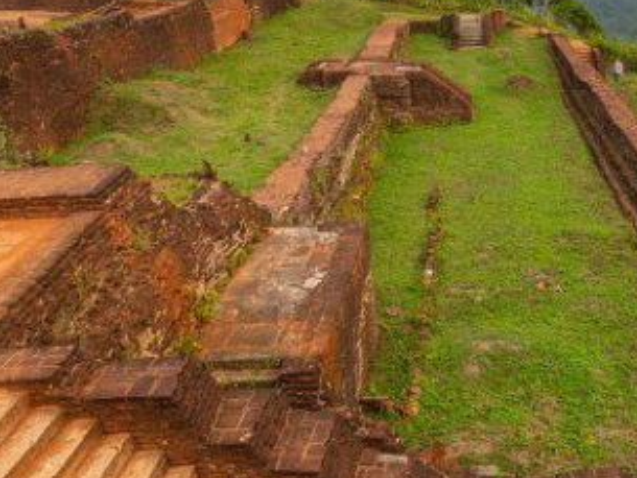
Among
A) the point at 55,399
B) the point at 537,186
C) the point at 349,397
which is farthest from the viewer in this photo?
the point at 537,186

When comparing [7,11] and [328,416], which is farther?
[7,11]

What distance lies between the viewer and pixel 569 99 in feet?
53.4

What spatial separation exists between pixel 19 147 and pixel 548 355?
799cm

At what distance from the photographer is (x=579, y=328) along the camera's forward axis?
7879 millimetres

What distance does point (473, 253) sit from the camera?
32.0 feet

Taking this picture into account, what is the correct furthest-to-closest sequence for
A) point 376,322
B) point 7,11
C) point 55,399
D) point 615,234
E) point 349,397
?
point 7,11
point 615,234
point 376,322
point 349,397
point 55,399

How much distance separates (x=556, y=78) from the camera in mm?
17959

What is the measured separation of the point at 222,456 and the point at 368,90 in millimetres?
10519

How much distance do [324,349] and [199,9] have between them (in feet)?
43.8

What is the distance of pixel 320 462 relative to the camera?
15.0ft

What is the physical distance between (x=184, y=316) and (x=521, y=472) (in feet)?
10.4

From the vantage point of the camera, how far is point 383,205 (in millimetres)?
11706

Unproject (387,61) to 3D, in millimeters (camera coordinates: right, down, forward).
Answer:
(1616, -3917, 16155)

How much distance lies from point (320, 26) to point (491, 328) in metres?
15.7

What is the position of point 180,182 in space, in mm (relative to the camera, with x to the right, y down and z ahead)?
(-1352, -578, 8091)

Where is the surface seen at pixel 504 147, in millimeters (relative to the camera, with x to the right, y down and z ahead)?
(3641, -1791, 13670)

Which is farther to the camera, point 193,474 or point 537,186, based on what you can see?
point 537,186

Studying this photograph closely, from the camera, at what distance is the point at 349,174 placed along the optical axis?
1154 cm

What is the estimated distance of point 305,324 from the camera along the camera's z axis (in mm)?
6256

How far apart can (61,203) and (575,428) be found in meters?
4.85

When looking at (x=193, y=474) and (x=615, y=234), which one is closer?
(x=193, y=474)

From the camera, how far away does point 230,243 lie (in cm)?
748
